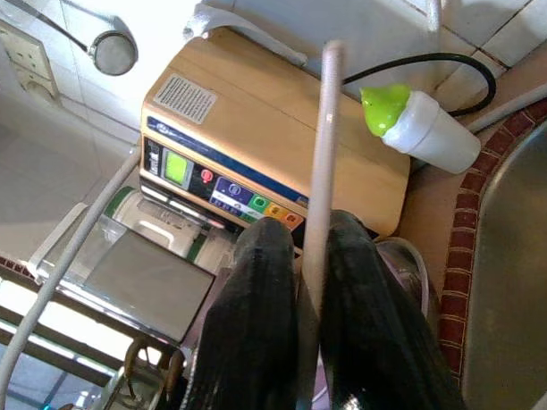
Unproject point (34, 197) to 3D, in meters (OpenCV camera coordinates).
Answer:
(-0.602, -0.018, 0.893)

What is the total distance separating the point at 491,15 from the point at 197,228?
419mm

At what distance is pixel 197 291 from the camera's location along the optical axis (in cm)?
45.4

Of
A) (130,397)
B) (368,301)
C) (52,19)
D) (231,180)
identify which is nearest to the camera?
(368,301)

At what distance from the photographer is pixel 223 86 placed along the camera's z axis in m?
0.340

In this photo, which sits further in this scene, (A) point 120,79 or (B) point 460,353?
(A) point 120,79

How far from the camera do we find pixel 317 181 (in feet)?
0.265

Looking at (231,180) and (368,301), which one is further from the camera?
(231,180)

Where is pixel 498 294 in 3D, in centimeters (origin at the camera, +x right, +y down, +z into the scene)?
(16.6, 6.6, 26.4)

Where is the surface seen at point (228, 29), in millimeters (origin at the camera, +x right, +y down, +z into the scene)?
(-48, -185, 376)

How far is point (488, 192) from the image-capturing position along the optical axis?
292mm

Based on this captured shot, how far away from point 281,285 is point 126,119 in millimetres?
684

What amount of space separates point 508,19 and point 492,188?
0.466 ft

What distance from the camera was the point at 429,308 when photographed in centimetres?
23.4

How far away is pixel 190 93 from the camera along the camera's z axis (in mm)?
325

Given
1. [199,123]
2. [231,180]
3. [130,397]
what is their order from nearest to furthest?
[199,123] → [231,180] → [130,397]

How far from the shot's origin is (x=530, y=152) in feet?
0.906

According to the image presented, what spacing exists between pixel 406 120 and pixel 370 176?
0.239ft

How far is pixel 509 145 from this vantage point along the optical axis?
28.8cm

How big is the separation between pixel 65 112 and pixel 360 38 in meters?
0.643

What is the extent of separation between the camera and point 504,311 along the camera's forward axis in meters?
0.259

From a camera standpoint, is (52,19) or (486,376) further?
(52,19)

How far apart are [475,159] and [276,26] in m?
0.243
